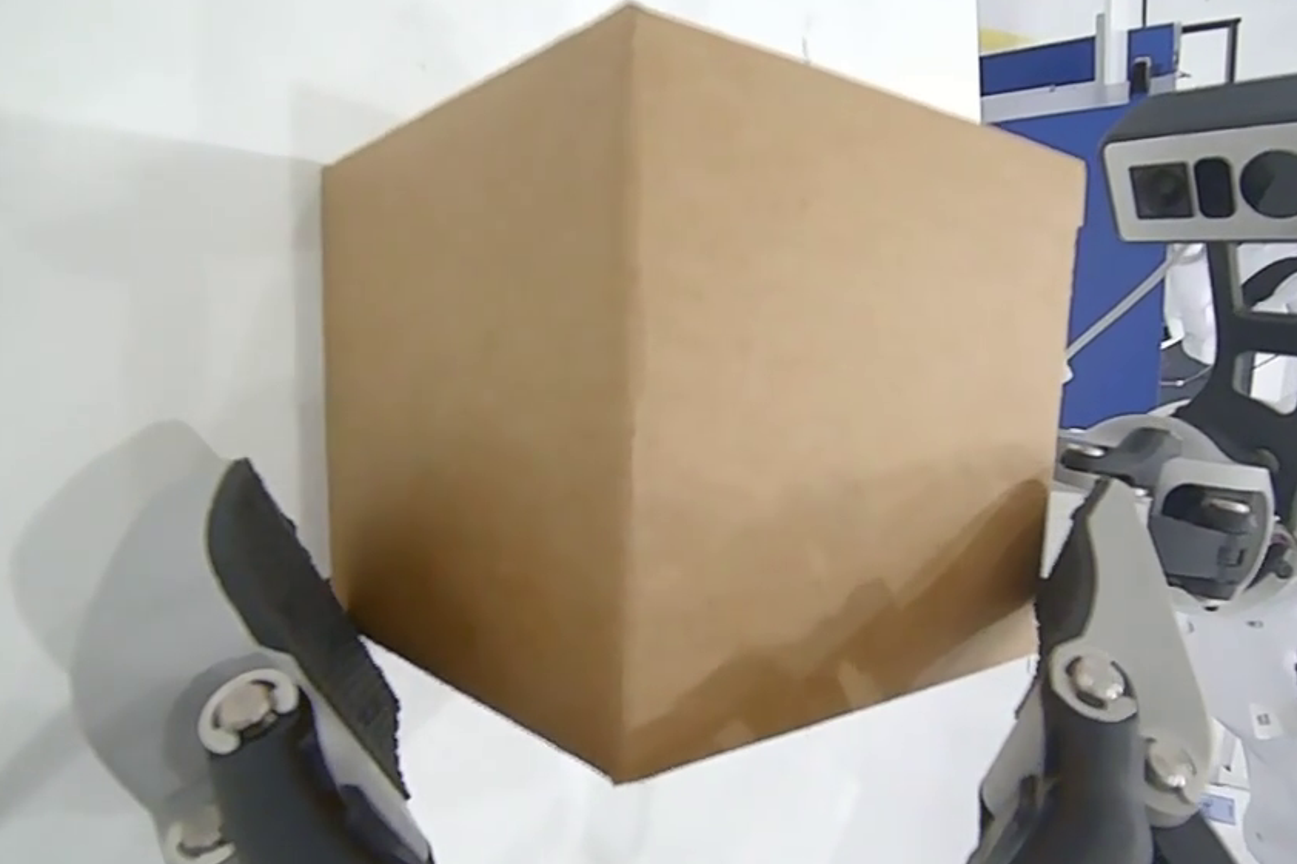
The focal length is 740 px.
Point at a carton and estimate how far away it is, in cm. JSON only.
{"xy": [676, 382], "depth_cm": 8.4}
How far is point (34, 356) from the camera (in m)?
0.090
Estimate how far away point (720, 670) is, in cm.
9.4
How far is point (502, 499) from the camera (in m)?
0.095
